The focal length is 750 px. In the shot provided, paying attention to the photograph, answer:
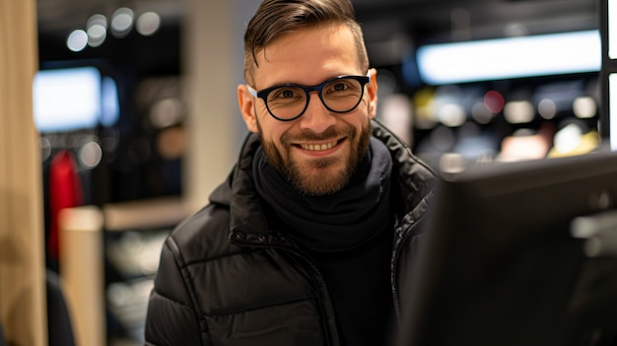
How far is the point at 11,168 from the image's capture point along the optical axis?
2.23 m

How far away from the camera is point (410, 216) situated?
4.95 ft

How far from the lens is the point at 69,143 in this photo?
9.18m

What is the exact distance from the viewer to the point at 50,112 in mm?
6461

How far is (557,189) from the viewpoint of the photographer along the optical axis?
78 cm

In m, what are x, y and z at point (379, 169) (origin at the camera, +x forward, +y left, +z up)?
(1.59, -0.15, 0.01)

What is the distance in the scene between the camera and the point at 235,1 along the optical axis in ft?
19.9

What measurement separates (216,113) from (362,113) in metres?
4.74

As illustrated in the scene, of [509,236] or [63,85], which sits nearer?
[509,236]

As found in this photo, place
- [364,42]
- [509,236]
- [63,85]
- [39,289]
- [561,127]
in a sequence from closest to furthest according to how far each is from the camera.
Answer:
[509,236] → [364,42] → [39,289] → [63,85] → [561,127]

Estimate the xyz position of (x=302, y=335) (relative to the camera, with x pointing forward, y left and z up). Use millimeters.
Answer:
(1480, 13, -321)

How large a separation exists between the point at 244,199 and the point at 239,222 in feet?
0.22

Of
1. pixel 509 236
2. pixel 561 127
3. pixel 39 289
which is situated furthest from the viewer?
pixel 561 127

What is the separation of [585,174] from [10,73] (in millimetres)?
1869

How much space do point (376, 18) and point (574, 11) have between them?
2645 millimetres

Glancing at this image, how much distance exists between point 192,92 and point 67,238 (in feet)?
6.90

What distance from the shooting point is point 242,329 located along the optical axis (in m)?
1.51

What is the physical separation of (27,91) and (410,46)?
26.6 ft

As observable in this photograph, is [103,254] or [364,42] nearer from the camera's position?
[364,42]

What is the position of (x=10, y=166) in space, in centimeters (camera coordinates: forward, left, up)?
(223, 89, 2)

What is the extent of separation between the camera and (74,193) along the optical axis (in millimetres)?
6906

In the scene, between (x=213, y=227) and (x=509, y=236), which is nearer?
(x=509, y=236)

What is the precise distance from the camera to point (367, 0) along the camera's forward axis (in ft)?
32.3
